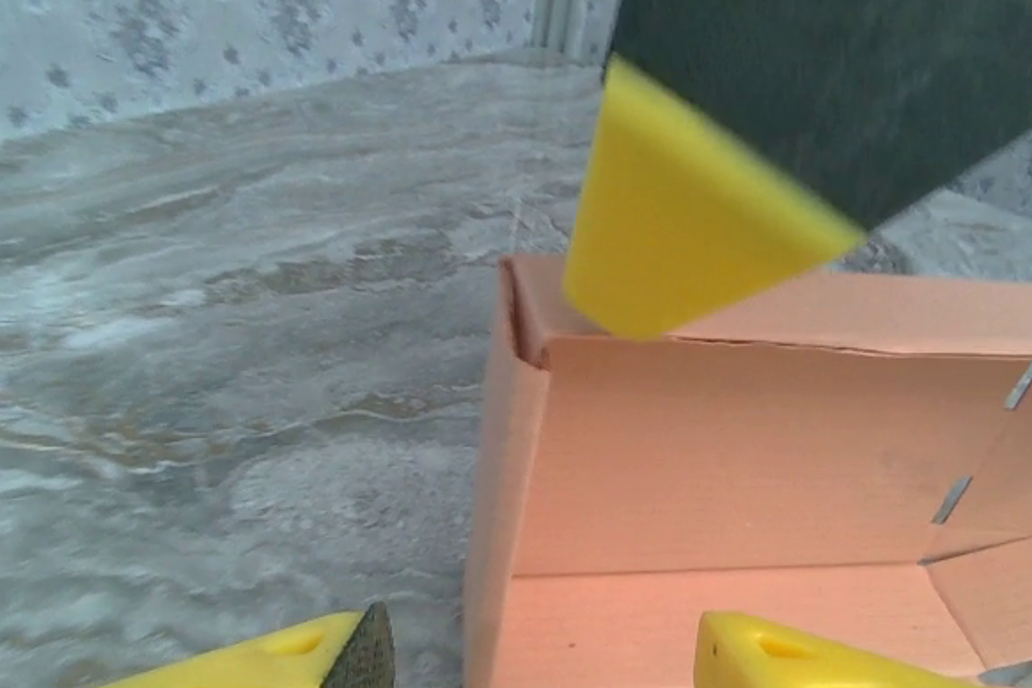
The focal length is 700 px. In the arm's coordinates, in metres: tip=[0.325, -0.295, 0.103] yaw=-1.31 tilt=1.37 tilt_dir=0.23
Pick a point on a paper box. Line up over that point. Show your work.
Paper box: pixel (770, 463)
Spot straight below the gripper: below the picture
Error right in the picture ≈ 0.065 m
Error up in the picture ≈ 0.079 m
Picture right, in the arm's axes = (cos(yaw), sin(yaw)) = (cos(-1.31), sin(-1.31)) = (0.258, -0.966)
Picture up, in the arm's axes = (-sin(yaw), cos(yaw)) = (0.966, 0.258)
Move = error right · picture right + error up · picture up = 0.065 · (0.258, -0.966) + 0.079 · (0.966, 0.258) = (0.093, -0.042) m
Goal = tip + move = (0.325, -0.295) + (0.093, -0.042) = (0.418, -0.337) m
Length of the move = √(0.093² + (-0.042)²) = 0.102 m
Lined up before the move (within 0.02 m)? 0.102 ≥ 0.02, so no
